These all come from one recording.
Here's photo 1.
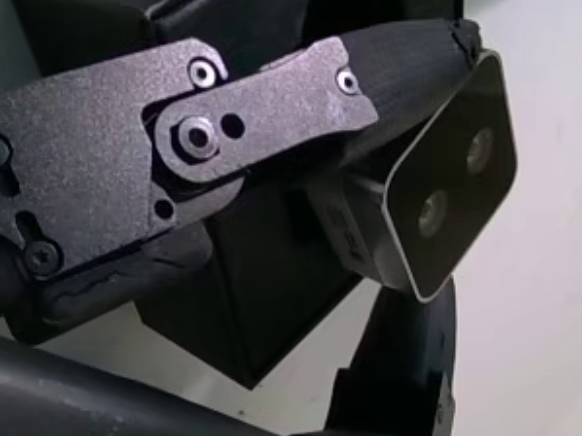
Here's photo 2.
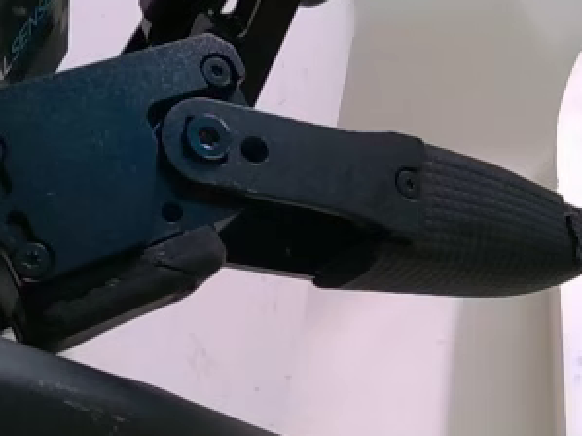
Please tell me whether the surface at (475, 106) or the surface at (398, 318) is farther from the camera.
the surface at (475, 106)

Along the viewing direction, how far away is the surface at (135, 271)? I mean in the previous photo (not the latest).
~3.4 inches

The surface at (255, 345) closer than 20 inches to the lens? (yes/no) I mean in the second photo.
no

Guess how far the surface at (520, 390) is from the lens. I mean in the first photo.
~21.6 inches

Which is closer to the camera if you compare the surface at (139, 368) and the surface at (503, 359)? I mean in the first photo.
the surface at (139, 368)

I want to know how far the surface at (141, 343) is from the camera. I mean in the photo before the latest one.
~7.6 inches

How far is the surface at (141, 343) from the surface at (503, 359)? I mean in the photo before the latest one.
~13.2 inches

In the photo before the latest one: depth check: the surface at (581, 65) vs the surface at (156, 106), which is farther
the surface at (581, 65)

